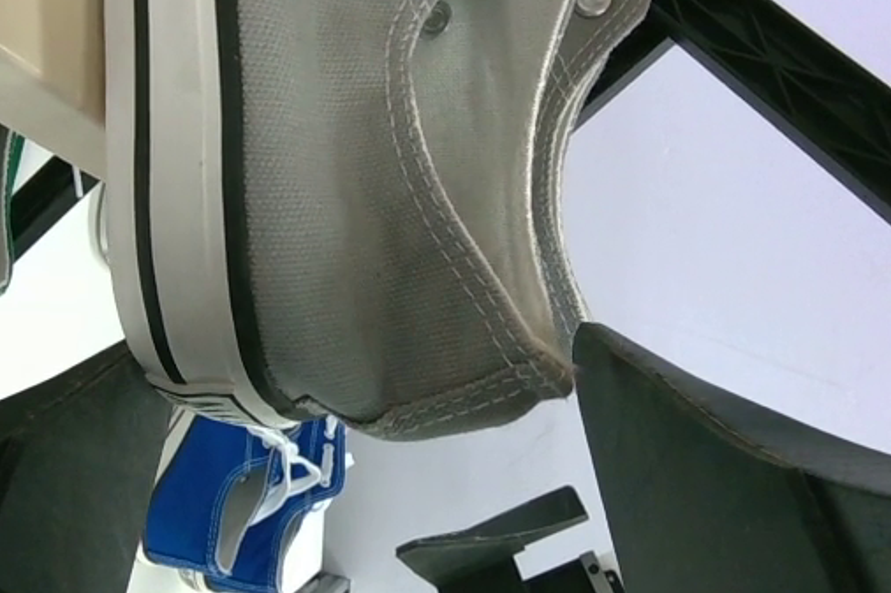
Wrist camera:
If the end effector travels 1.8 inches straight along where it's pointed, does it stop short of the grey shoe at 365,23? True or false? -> false
